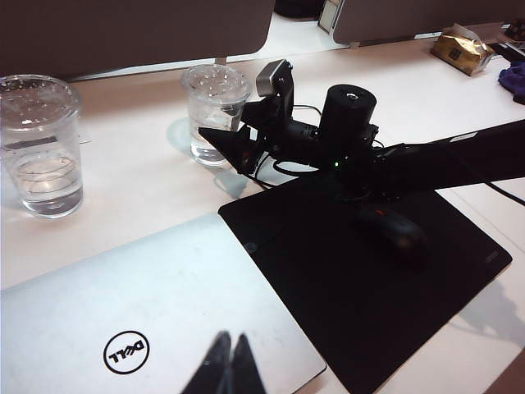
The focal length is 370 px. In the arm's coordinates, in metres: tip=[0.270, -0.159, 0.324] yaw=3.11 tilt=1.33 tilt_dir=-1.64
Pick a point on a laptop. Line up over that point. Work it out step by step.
Laptop: at (126, 320)
Spot straight below the gripper: below the image
Error right in the image ≈ -0.089 m
Error up in the image ≈ 0.142 m
Image right, in the arm's axes = (cos(yaw), sin(yaw)) = (cos(3.11), sin(3.11)) = (-1.000, 0.032)
Image up, in the arm's axes = (-sin(yaw), cos(yaw)) = (-0.032, -1.000)
Move = error right × image right + error up × image up = -0.089 × (-1.000, 0.032) + 0.142 × (-0.032, -1.000) = (0.084, -0.145) m
Goal = tip + move = (0.270, -0.159) + (0.084, -0.145) = (0.354, -0.304) m
Distance to move = √(0.084² + (-0.145)²) = 0.168 m
Lined up before the move (within 0.02 m)? 0.168 ≥ 0.02, so no
